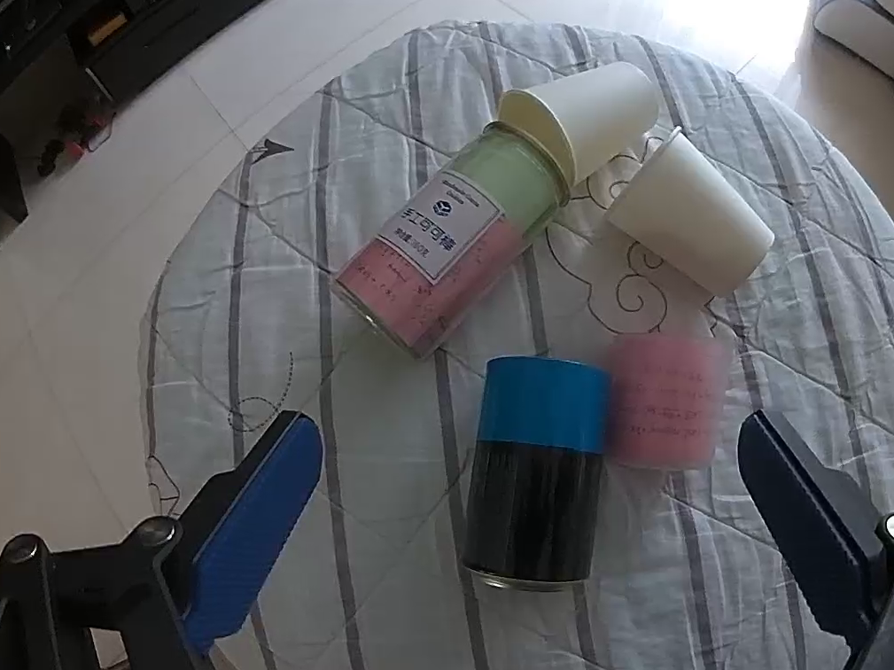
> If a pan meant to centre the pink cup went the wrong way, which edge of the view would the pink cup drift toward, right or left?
right
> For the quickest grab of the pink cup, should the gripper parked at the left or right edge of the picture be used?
right
